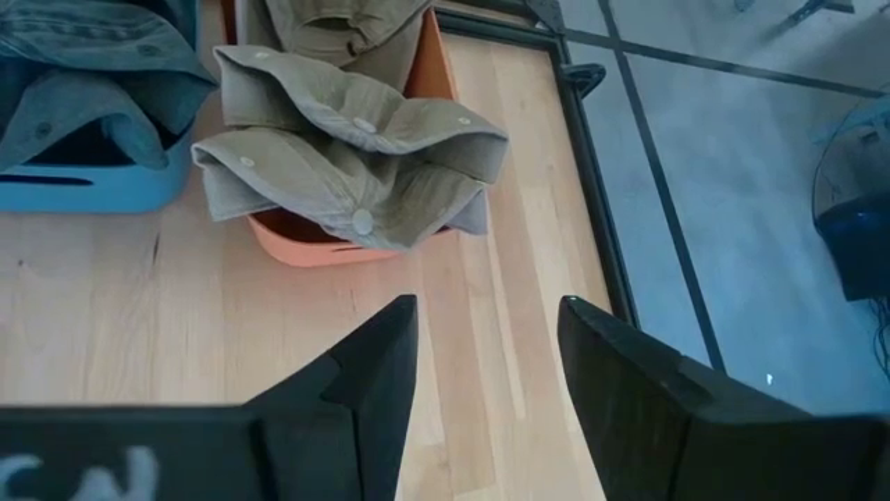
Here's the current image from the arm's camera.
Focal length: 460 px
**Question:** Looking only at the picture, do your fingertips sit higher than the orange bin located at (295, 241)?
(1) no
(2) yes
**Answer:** 1

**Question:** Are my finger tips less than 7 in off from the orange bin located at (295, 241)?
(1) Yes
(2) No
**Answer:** 2

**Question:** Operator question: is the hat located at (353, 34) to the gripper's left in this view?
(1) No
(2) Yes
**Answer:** 2

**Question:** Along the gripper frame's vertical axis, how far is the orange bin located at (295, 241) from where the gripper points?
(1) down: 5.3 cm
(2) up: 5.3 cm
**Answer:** 1

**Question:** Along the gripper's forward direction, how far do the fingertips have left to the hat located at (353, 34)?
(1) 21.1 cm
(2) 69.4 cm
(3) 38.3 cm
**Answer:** 3

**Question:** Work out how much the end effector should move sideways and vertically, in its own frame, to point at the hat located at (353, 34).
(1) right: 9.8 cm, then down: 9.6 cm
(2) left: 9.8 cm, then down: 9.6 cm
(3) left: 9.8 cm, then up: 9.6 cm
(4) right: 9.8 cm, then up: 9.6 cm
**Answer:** 3

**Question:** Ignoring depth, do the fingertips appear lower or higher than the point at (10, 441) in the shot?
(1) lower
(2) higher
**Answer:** 2

